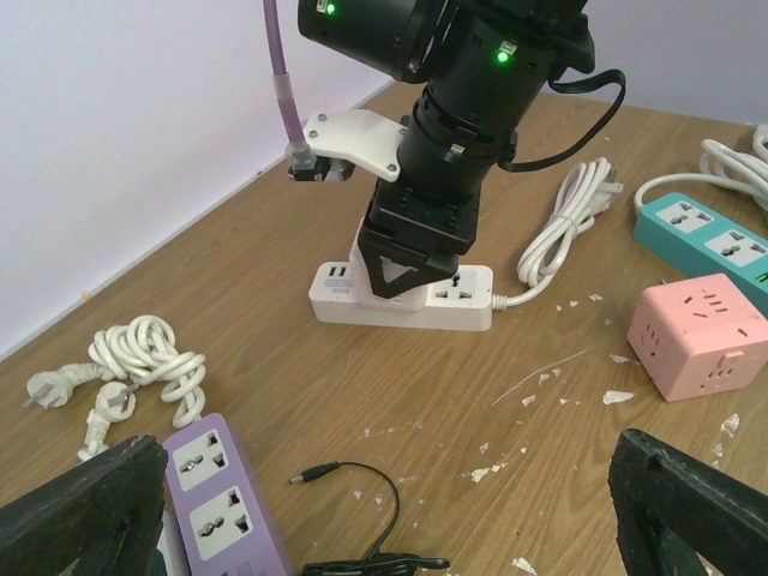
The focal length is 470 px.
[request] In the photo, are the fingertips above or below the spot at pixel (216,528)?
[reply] Above
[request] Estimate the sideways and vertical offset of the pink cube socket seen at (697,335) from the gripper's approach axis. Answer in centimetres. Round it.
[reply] Right by 20 centimetres, then down by 8 centimetres
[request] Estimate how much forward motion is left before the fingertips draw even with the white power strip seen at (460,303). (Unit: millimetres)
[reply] About 270 millimetres
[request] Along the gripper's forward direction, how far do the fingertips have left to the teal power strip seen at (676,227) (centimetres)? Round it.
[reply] About 31 centimetres
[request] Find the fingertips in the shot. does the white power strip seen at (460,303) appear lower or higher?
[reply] Higher
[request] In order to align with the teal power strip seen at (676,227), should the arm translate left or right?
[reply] Right
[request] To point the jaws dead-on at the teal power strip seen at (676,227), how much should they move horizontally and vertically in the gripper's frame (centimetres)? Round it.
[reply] Right by 25 centimetres, then down by 5 centimetres
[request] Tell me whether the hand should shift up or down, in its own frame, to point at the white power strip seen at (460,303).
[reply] Down
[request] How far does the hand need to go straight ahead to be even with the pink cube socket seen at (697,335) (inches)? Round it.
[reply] About 7 inches
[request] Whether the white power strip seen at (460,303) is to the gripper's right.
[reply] Yes
